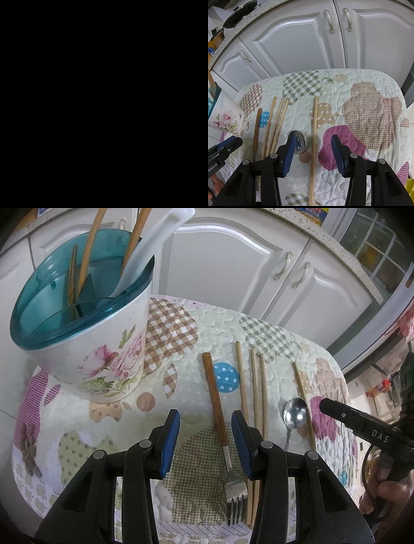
Can you tell how far the single chopstick at (301,389) is from the camera, in centimetres?
21.1 cm.
What is the true 3D distance from the floral holder cup at (103,352) to the patchwork quilted cloth at (181,368), in centimetres?
11.2 cm.
Along the viewing direction, how far away is the patchwork quilted cloth at (181,368), in centimetres?
18.5 cm.
How far would I have to move to get from pixel (204,428) to the single chopstick at (301,389) in a straight line, in centimetres?
16.1 cm.
Can you tell if the metal spoon at (295,412) is closer to the camera than the floral holder cup at (103,352)? (yes/no)
No.
closer one? the brown-handled fork at (220,422) / the white plastic spoon at (153,247)
The white plastic spoon.
